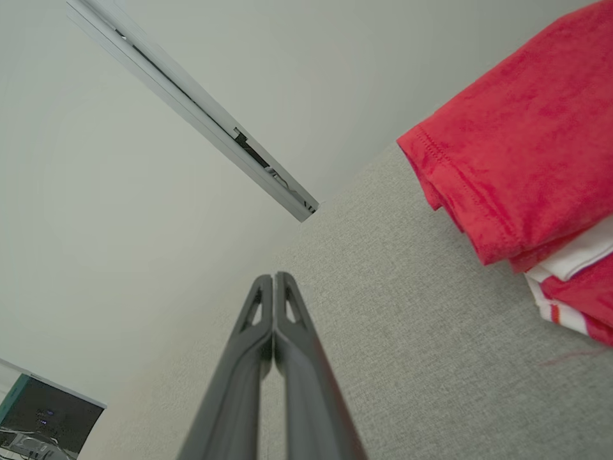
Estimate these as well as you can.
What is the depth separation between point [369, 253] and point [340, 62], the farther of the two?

31.3 cm

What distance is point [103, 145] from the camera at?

59.8 cm

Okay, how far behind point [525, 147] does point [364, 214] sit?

16.1 cm

